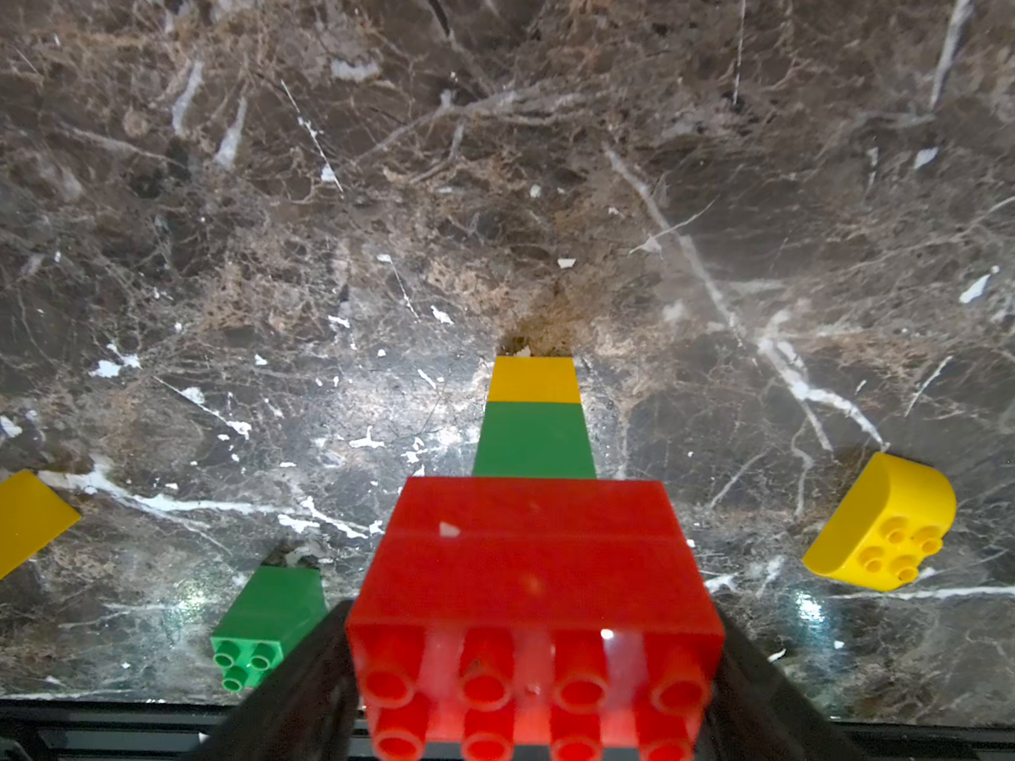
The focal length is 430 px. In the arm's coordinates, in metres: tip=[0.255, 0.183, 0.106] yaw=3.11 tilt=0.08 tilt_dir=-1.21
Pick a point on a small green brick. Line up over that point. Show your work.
Small green brick: pixel (533, 434)
Where the gripper would land: (527, 621)
Offset right in the image ~ 0.000 m
Offset up in the image ~ 0.020 m
Image right, in the arm's axes = (cos(yaw), sin(yaw)) = (cos(3.11), sin(3.11)) = (-1.000, 0.032)
Image up, in the arm's axes = (-sin(yaw), cos(yaw)) = (-0.032, -1.000)
Move = offset right * image right + offset up * image up = 0.000 * (-1.000, 0.032) + 0.020 * (-0.032, -1.000) = (-0.001, -0.020) m
New position = tip + move = (0.255, 0.183) + (-0.001, -0.020) = (0.254, 0.163) m
Distance to move = sqrt((-0.001)**2 + (-0.020)**2) = 0.02002 m
Already lined up (within 0.02 m)? 0.02002 >= 0.02, so no
